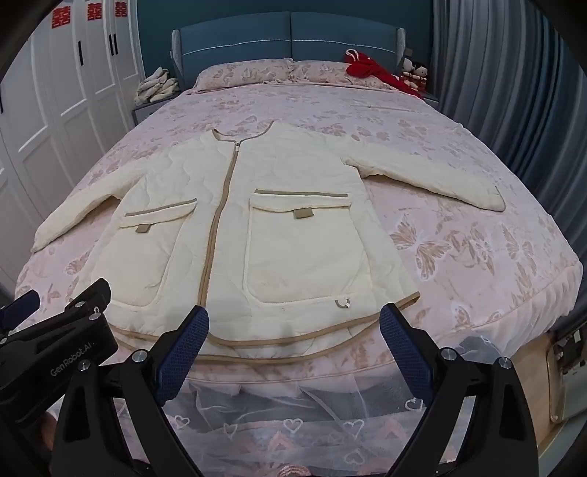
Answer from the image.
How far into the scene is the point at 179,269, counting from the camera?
about 28.1 centimeters
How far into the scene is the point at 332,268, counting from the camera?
about 27.6 centimeters
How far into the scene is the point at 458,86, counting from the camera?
about 115.2 centimeters
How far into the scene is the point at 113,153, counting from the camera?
about 63.0 centimeters
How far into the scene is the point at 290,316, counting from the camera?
about 24.3 centimeters
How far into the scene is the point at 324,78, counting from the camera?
about 120.3 centimeters
